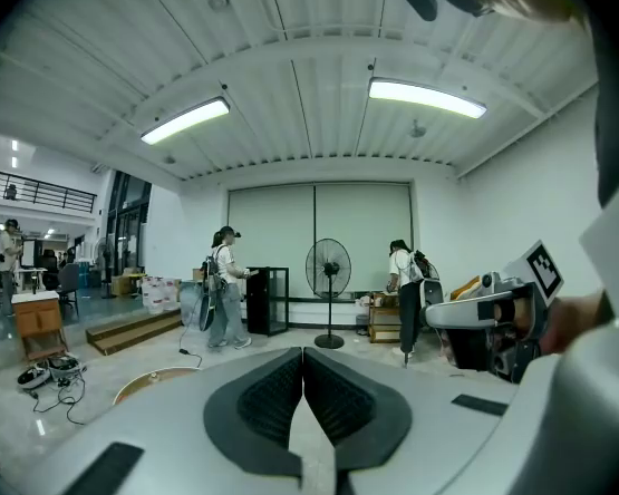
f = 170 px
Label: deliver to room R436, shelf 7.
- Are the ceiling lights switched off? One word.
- No
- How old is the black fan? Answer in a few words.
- Can't tell from the photo.
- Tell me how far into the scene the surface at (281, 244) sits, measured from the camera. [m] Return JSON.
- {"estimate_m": 3.04}
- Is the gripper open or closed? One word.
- Closed
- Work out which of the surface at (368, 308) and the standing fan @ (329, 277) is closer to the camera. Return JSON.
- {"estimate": "standing fan @ (329, 277)"}
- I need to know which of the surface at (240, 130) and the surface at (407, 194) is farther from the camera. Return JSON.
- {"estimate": "surface at (407, 194)"}
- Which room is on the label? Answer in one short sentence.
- The label says room R436.
